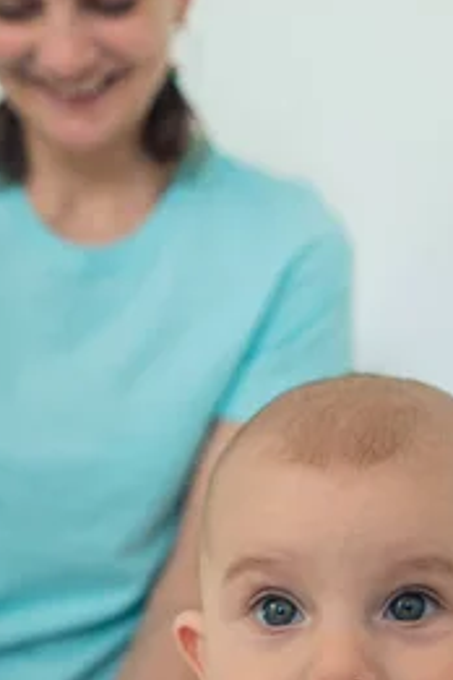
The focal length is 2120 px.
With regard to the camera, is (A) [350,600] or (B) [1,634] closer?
(A) [350,600]

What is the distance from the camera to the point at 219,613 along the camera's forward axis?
973 millimetres

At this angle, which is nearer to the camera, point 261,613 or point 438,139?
point 261,613

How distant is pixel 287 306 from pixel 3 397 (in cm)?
24

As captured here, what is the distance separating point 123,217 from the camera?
176cm

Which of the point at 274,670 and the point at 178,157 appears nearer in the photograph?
the point at 274,670

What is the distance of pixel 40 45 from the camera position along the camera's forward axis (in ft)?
5.35

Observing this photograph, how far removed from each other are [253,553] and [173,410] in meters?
0.71

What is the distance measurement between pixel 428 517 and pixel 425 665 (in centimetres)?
7

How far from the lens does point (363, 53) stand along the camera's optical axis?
208 centimetres

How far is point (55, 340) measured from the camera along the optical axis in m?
1.73

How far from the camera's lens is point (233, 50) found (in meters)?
2.12

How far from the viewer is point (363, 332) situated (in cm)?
205

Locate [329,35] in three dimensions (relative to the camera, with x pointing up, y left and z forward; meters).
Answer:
(0.30, -0.10, 2.09)

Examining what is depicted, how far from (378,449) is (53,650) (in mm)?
783

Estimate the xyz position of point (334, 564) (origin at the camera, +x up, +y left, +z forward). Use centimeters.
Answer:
(-10, -5, 93)

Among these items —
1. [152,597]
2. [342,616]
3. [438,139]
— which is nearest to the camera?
[342,616]

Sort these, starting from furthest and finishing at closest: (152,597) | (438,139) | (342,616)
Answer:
(438,139), (152,597), (342,616)

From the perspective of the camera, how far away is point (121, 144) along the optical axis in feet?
5.70

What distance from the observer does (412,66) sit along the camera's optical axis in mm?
2060

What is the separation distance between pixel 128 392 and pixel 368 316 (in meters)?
0.43

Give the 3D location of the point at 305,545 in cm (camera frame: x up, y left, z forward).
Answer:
(-9, -4, 94)

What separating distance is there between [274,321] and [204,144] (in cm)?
19
